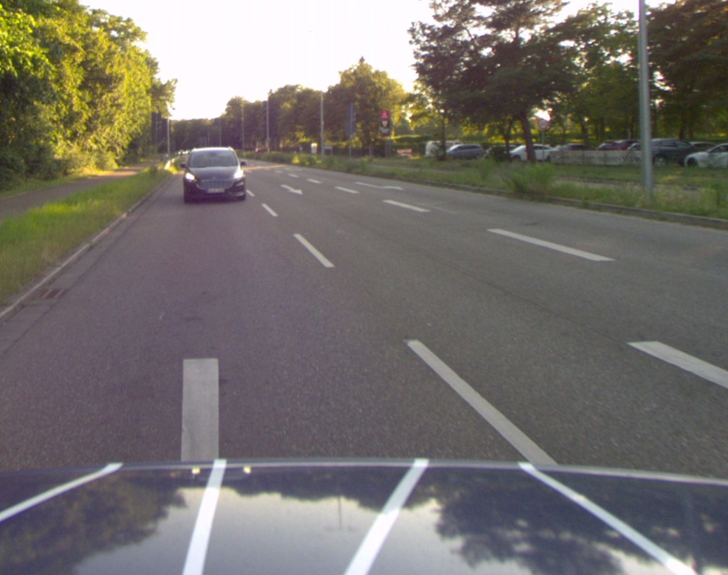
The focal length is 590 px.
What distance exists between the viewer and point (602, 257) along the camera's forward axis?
9.26 m

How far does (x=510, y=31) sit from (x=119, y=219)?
1321 inches

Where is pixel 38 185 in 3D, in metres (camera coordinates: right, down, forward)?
(-14.47, -4.26, 23.90)

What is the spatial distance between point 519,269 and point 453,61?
34845mm

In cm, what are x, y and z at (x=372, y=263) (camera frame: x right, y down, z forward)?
(4, -36, 887)

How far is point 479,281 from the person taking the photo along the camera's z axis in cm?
770

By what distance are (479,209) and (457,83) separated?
89.3 feet

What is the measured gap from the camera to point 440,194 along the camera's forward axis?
1968 cm

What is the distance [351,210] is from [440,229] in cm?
376

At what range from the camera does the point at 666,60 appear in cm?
4961

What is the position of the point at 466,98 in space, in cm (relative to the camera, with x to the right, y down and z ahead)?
(610, -1164, 3753)

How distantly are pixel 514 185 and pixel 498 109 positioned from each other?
101ft

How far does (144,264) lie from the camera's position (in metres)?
8.49

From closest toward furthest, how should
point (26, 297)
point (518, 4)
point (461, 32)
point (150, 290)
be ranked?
point (26, 297) → point (150, 290) → point (518, 4) → point (461, 32)

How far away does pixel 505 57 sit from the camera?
39805 mm

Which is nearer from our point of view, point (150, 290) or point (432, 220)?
point (150, 290)

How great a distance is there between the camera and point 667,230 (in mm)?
11699

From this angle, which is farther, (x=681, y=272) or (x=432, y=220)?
(x=432, y=220)

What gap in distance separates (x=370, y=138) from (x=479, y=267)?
237 feet

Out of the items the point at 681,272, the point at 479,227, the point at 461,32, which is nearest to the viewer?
the point at 681,272

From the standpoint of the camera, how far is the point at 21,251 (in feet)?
26.8

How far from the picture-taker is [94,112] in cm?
3151

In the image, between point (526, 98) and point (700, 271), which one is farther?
point (526, 98)
